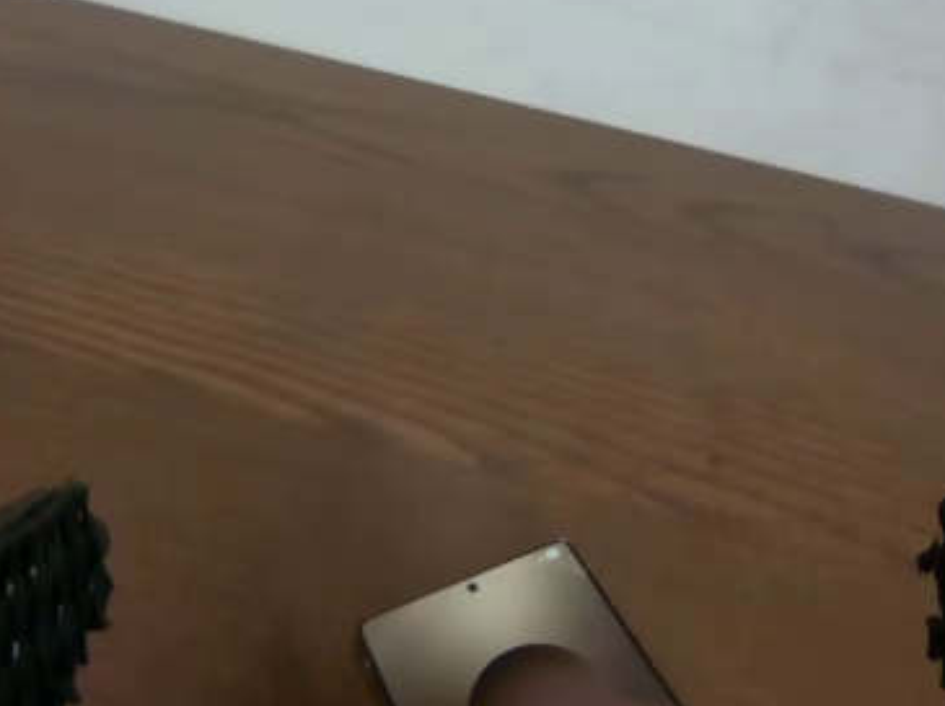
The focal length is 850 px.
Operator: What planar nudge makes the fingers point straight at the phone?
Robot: Aligning the claw with the phone in the gripper's frame takes 0.6 cm to the left and 14.8 cm down.
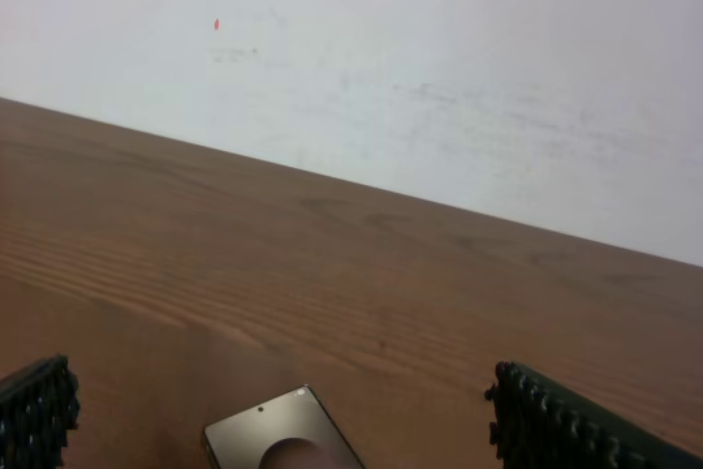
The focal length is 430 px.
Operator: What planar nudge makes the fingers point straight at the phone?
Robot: Aligning the claw with the phone in the gripper's frame takes 0.6 cm to the left and 14.8 cm down.
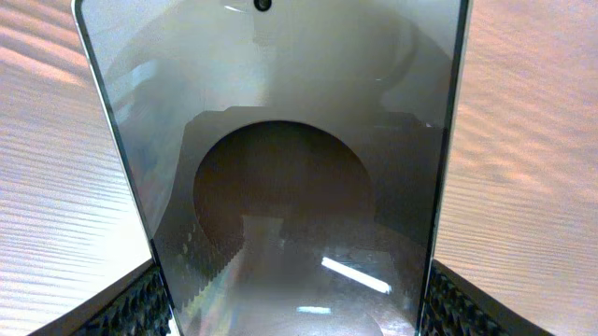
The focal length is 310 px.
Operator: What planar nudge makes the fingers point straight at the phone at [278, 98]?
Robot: Aligning the claw with the phone in the gripper's frame takes 0.4 cm to the left and 5.5 cm up.
